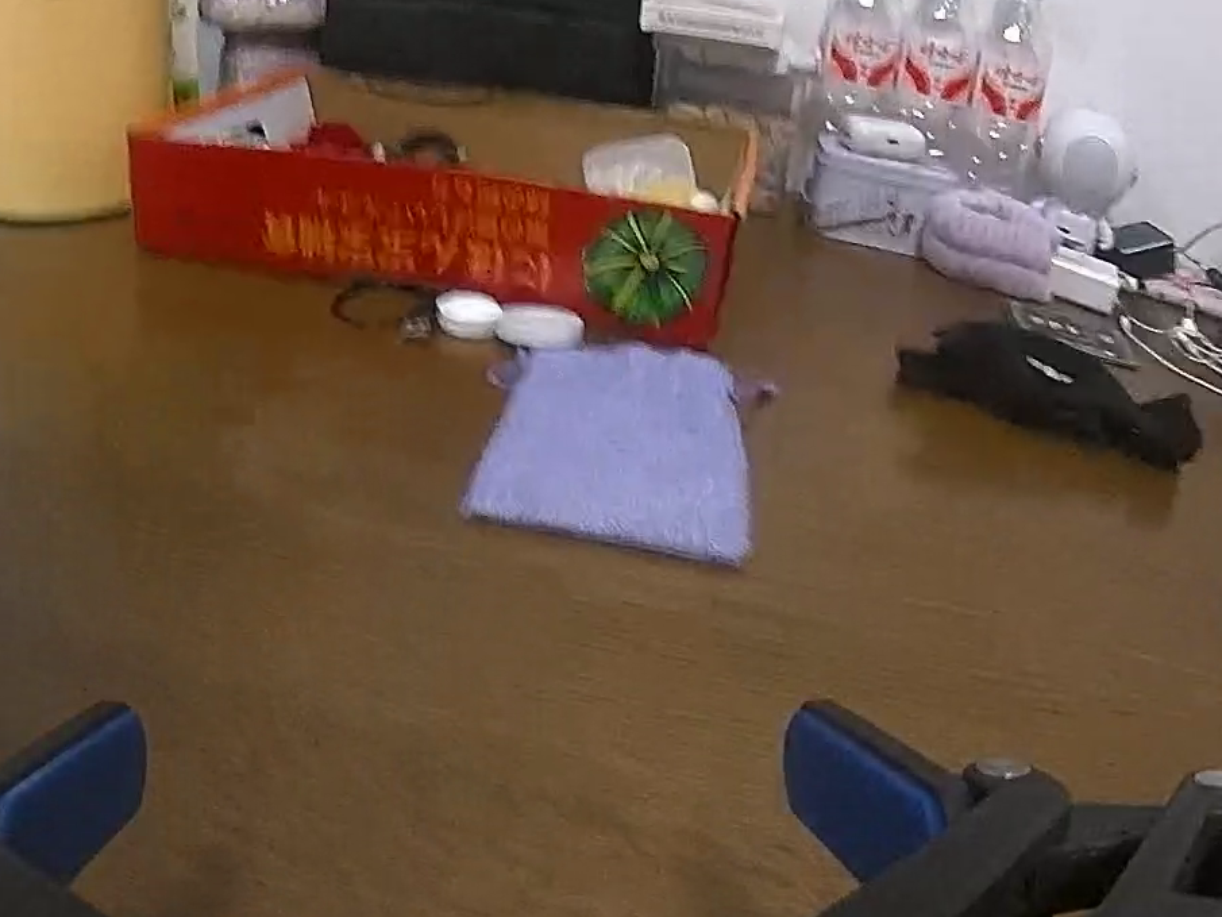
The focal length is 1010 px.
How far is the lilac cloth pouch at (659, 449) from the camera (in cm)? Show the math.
Actual size: about 9.9 cm
Opposite edges: (499, 419), (749, 467)
Size in the image = sqrt((749 - 499)^2 + (467 - 419)^2) = 255 px
Distance from the camera = focal length * actual size / size in the image = 1010 * 9.9 / 255 = 39.2 cm
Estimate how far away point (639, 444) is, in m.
0.39
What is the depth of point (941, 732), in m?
0.27
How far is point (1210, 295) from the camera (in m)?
0.66
